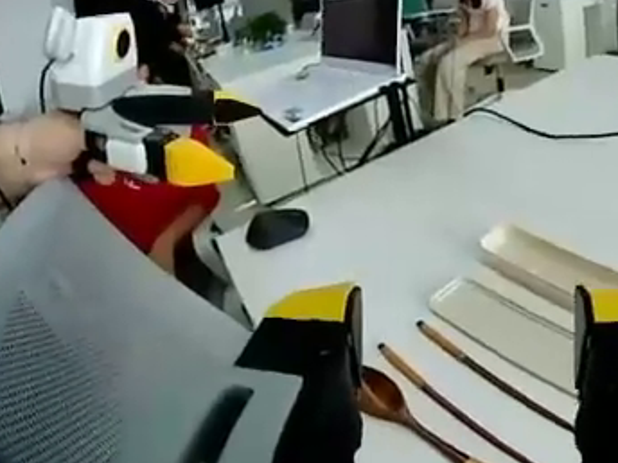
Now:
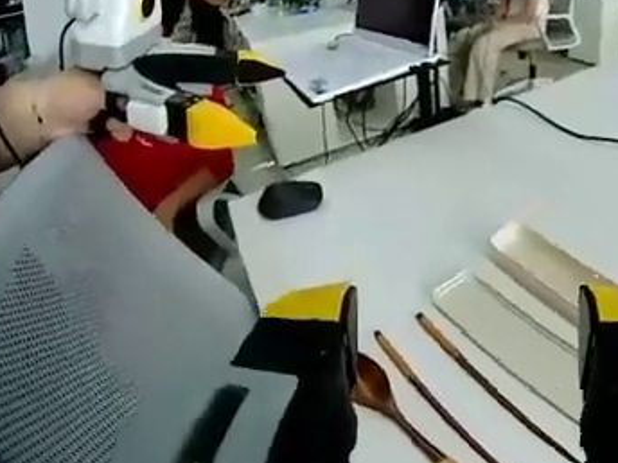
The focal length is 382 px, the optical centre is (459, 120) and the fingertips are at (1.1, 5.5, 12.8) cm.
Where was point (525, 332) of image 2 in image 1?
[530, 328]
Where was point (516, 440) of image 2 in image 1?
[539, 433]
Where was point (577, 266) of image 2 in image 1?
[572, 258]
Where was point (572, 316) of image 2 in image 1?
[571, 310]
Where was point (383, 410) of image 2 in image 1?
[397, 418]
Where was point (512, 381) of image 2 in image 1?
[524, 375]
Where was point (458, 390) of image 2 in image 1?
[470, 391]
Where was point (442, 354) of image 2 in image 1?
[449, 358]
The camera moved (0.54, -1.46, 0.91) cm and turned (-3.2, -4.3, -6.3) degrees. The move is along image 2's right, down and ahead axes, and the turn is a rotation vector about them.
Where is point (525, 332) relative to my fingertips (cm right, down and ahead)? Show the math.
Match in image 1: (530, 328)
Lens distortion: too large to triangulate
Depth ≈ 30.8 cm
Right of the camera ≈ 6.0 cm
Down from the camera ≈ 19.6 cm
From the fingertips = (right, down, depth) - fingertips = (6.0, 19.6, 30.8) - (1.1, 5.5, 12.8) = (4.9, 14.1, 18.0) cm
If I closed now, would that point be between the fingertips? no
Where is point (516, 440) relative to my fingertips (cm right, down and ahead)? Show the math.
Match in image 1: (539, 433)
Lens distortion: too large to triangulate
Depth ≈ 20.9 cm
Right of the camera ≈ 4.3 cm
Down from the camera ≈ 24.2 cm
From the fingertips = (right, down, depth) - fingertips = (4.3, 24.2, 20.9) - (1.1, 5.5, 12.8) = (3.2, 18.7, 8.1) cm
If I closed now, would that point be between the fingertips? no
